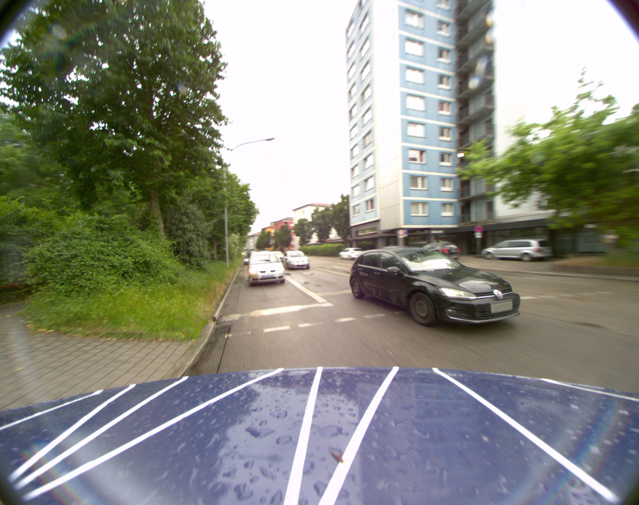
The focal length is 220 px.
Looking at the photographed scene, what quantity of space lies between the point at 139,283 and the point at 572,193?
60.0 ft

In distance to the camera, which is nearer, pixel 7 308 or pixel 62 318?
pixel 62 318

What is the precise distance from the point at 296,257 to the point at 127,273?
12.9 m

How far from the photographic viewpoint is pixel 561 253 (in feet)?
71.4

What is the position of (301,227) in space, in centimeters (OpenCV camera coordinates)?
(-563, -790, 6487)

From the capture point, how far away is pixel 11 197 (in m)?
14.8

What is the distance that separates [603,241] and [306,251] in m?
50.1

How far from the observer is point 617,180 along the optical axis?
10.6m

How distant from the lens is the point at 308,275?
1422 cm

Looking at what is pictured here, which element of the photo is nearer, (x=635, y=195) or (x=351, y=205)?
(x=635, y=195)

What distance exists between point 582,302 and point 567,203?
34.4 ft

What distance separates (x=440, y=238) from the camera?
2771 cm

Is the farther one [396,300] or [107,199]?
[107,199]

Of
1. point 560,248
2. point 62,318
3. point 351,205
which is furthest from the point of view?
point 351,205

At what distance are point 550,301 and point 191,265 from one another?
12532 mm

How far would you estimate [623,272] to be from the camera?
9.44m

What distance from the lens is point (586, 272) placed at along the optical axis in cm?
1050

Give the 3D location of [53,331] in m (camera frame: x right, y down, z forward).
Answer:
(-4.57, 1.30, 3.85)

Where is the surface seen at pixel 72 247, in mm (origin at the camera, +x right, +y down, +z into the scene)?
(-5556, -177, 5028)

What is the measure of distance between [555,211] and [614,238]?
3.41m

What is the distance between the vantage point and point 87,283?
4.75 m

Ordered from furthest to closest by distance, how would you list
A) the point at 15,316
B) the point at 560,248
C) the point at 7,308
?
the point at 560,248
the point at 7,308
the point at 15,316

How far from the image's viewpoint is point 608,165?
9.38 meters
